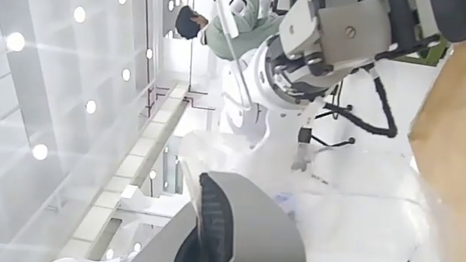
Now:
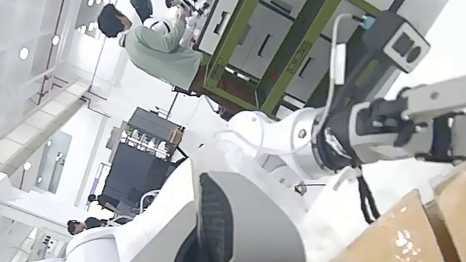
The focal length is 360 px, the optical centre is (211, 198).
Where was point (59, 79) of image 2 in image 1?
[161, 88]
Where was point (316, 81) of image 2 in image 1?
out of view
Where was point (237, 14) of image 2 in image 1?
out of view
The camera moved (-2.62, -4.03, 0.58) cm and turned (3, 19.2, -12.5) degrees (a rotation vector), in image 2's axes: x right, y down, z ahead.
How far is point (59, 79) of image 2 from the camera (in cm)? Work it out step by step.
In image 1: (161, 88)
Lens distortion: small
Corrected for the turn = (161, 88) rotated by (-3, -19.2, 12.5) degrees = (56, 76)
Disparity in x = 56 − 59 = -3 px, too small to triangulate
Depth by eye ≈ 651.1 cm
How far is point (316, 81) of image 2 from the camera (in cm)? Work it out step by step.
In image 1: out of view, so can't triangulate
Depth by eye ≈ 183.4 cm
